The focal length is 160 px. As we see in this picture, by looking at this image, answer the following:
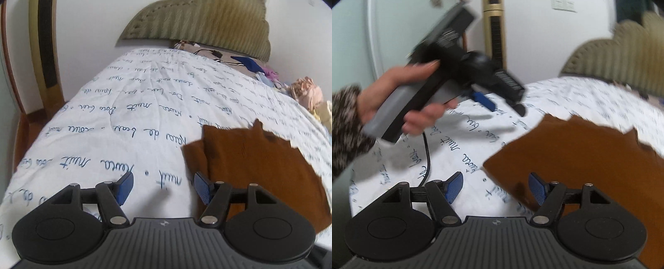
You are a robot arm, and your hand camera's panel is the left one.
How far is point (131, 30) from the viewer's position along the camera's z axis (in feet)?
2.486

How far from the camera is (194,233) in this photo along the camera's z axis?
0.054 metres

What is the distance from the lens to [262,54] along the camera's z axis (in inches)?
61.86

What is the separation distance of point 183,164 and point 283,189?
0.703 feet

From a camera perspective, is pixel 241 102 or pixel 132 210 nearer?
pixel 132 210

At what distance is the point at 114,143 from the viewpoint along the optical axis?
0.206 m

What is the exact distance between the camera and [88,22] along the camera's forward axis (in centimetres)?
61.5

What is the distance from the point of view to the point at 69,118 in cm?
23.5

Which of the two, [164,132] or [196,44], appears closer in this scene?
[164,132]

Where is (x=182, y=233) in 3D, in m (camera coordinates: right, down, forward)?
(0.008, 0.039, 0.055)

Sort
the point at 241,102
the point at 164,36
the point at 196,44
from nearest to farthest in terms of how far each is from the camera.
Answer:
the point at 241,102
the point at 164,36
the point at 196,44

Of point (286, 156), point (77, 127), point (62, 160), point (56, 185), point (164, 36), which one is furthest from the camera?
point (164, 36)

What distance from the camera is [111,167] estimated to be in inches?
7.26

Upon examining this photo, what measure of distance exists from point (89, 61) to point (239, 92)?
0.850m

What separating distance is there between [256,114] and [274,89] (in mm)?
752

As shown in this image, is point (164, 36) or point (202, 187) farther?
point (164, 36)

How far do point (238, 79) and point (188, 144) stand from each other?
0.424 meters

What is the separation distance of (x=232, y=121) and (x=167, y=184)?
0.215 metres

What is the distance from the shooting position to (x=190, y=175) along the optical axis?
21.1 cm

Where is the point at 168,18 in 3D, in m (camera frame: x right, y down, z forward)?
(0.036, -0.774, 0.787)

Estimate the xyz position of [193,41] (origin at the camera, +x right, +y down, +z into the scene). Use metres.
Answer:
(0.226, -0.740, 1.013)

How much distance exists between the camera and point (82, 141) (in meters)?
0.202

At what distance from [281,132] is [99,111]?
1.601ft
